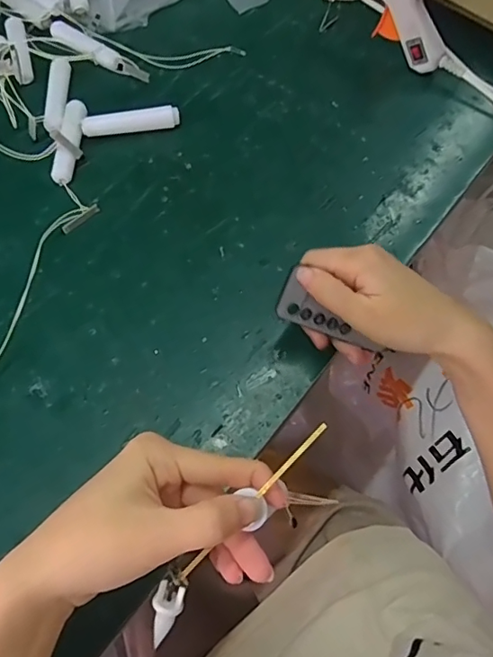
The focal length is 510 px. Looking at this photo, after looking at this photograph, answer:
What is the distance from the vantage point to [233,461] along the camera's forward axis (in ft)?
0.875

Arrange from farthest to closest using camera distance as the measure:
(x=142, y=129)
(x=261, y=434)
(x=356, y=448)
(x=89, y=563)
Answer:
(x=356, y=448)
(x=142, y=129)
(x=261, y=434)
(x=89, y=563)

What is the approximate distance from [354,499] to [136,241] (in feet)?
1.268

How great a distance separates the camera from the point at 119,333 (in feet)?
1.293

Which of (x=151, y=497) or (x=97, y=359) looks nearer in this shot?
(x=151, y=497)

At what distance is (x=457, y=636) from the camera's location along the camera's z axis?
18.13 inches

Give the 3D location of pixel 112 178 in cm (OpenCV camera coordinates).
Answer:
(-12.3, -13.7, 46.0)

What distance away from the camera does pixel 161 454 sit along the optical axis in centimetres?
26.0

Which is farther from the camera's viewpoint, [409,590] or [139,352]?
[409,590]

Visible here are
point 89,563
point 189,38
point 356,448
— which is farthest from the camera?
point 356,448

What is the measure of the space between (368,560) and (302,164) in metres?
0.387

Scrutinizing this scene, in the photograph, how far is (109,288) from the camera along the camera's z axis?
1.346ft

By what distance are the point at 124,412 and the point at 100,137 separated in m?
0.269

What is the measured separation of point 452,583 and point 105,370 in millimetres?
403

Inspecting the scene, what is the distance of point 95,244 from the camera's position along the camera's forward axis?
0.429 meters

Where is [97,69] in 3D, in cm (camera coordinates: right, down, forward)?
(-15.5, -27.0, 51.9)

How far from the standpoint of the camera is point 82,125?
46.6 centimetres

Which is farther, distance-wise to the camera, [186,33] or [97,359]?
[186,33]

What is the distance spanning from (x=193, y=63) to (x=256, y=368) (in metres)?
0.344

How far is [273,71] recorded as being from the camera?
51.7 centimetres

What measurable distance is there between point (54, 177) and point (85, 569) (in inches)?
13.42

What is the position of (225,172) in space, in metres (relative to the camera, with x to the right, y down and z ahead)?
(-0.019, -0.143, 0.461)

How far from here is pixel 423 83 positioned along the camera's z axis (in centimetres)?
52.0
